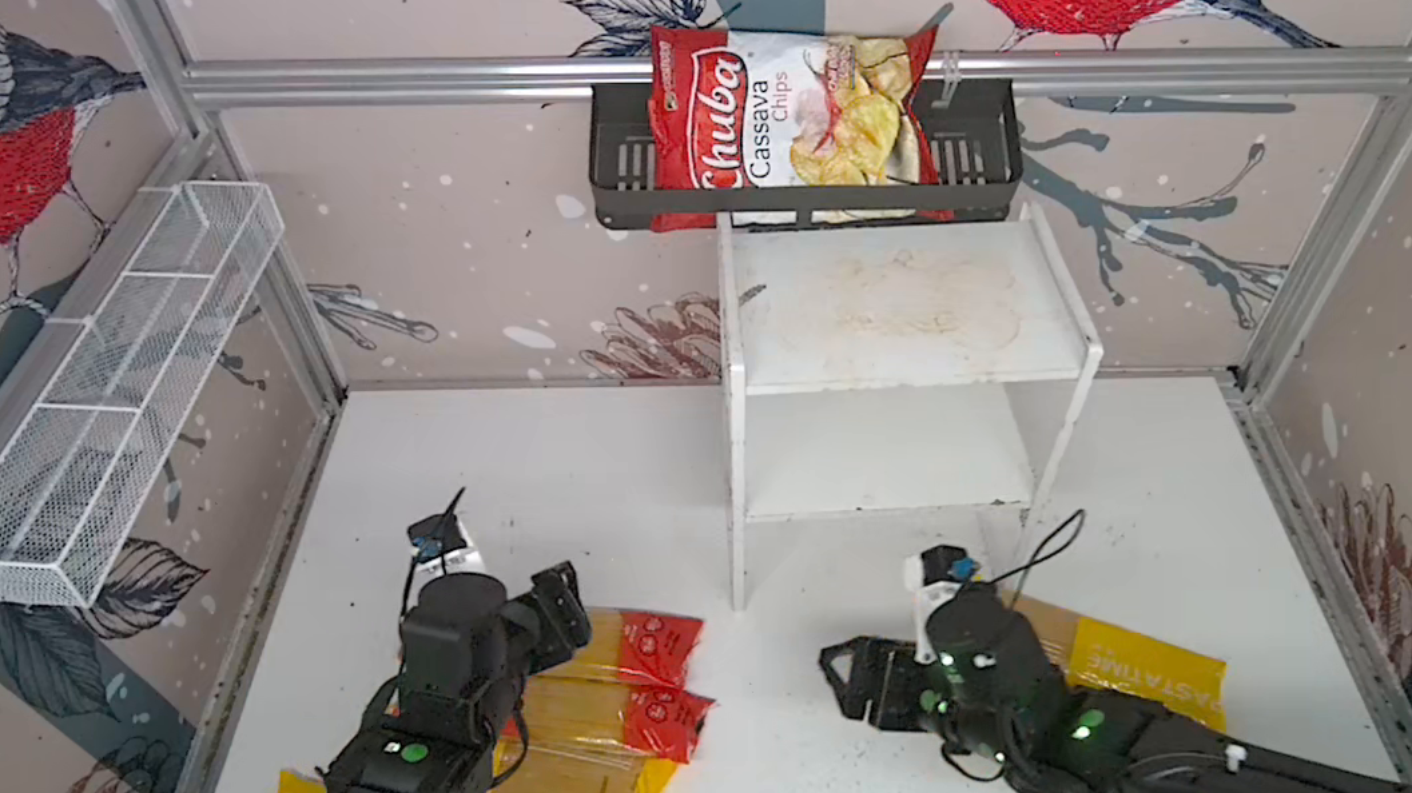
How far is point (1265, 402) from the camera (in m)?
1.27
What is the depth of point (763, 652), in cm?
100.0
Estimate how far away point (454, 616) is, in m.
0.62
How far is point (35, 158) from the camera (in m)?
0.79
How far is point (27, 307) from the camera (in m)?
0.78
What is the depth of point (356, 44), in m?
0.94
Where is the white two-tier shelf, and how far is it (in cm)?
(929, 373), 78.2 cm
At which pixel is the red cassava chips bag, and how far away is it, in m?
(730, 107), 0.881 m
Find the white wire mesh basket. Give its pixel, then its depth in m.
(128, 371), 0.817 m
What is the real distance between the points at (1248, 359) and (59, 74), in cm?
131.5
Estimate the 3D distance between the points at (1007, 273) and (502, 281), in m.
0.59
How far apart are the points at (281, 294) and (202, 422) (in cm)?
19.8
